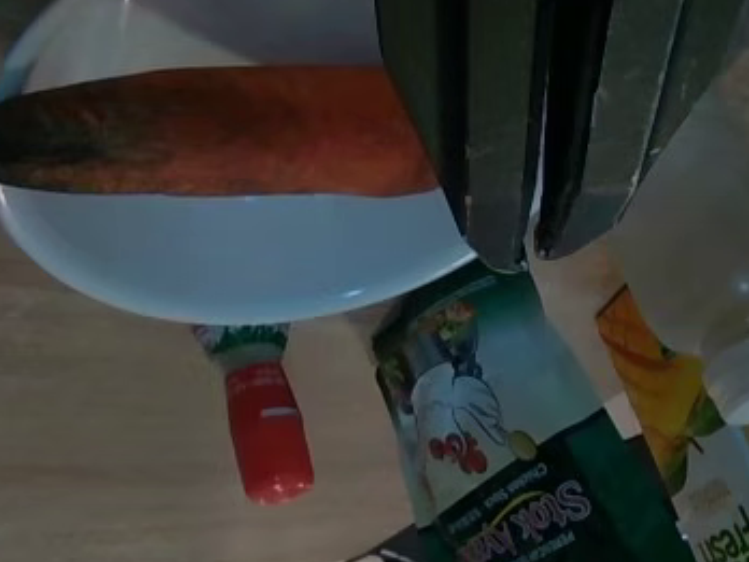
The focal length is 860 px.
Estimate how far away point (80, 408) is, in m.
0.418
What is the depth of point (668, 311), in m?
0.302
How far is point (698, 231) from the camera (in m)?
0.289
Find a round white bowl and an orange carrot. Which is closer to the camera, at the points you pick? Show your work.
Round white bowl: pixel (171, 255), depth ≈ 25.4 cm
Orange carrot: pixel (192, 130), depth ≈ 19.7 cm
Compare the depths: 19.7 < 25.4
Answer: orange carrot
